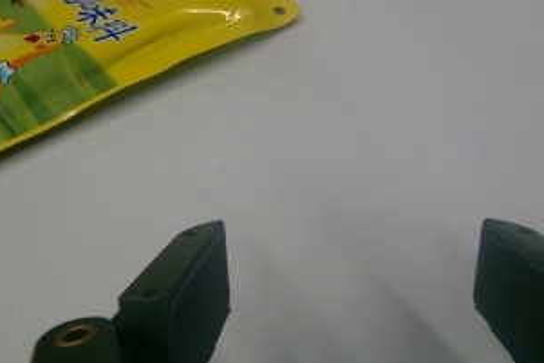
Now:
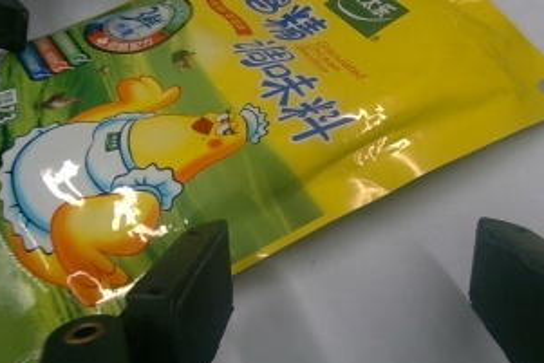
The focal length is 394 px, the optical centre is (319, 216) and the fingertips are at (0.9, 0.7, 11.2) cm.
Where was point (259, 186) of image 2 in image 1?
[72, 70]
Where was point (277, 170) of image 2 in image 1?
[83, 59]
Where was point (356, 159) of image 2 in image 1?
[142, 53]
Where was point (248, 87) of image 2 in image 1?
[67, 16]
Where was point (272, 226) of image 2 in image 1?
[82, 94]
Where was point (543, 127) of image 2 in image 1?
[272, 34]
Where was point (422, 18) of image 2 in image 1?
out of view
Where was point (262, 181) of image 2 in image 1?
[74, 66]
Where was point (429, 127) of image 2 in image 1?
[192, 32]
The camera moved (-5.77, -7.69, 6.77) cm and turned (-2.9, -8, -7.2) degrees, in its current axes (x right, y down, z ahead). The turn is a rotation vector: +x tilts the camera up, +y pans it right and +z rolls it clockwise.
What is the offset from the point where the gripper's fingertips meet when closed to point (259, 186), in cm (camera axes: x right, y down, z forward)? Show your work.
In image 1: (72, 70)
Lens distortion: small
With the camera's turn undone = (72, 70) rotated by (2.9, 8, 7.2) degrees = (158, 33)
Shift in y = 33 − 186 = -153 px
Pixels from centre = 33 − 216 = -183 px
Depth = (focal length × move down − pixels from centre × move ahead) ÷ shift = (394 × (-7.69) − (-183) × 6.77) ÷ (-153) = (-3029.86 − (-1238.91)) ÷ (-153) = -1790.95 ÷ (-153) = 11.7 cm
Right of the camera = (x − centre x) × depth ÷ focal length = (259 − 319) × 11.7 ÷ 394 = -1.8 cm
Down from the camera = (y − centre y) × depth ÷ focal length = (186 − 216) × 11.7 ÷ 394 = -0.9 cm
Offset = (right, down, depth) − fingertips = (-1.8, -0.9, 11.7) − (0.9, 0.7, 11.2) = (-2.7, -1.6, 0.5) cm
Between the fingers? maybe
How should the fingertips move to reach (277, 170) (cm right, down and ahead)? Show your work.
In image 1: (83, 59)
Lens distortion: small
With the camera's turn undone = (83, 59) rotated by (2.9, 8, 7.2) degrees = (169, 23)
Shift in y = 23 − 170 = -147 px
Pixels from centre = 23 − 216 = -193 px
Depth = (focal length × move down − pixels from centre × move ahead) ÷ shift = (394 × (-7.69) − (-193) × 6.77) ÷ (-147) = (-3029.86 − (-1306.61)) ÷ (-147) = -1723.25 ÷ (-147) = 11.7 cm
Right of the camera = (x − centre x) × depth ÷ focal length = (277 − 319) × 11.7 ÷ 394 = -1.2 cm
Down from the camera = (y − centre y) × depth ÷ focal length = (170 − 216) × 11.7 ÷ 394 = -1.4 cm
Offset = (right, down, depth) − fingertips = (-1.2, -1.4, 11.7) − (0.9, 0.7, 11.2) = (-2.1, -2.1, 0.5) cm
Between the fingers? maybe
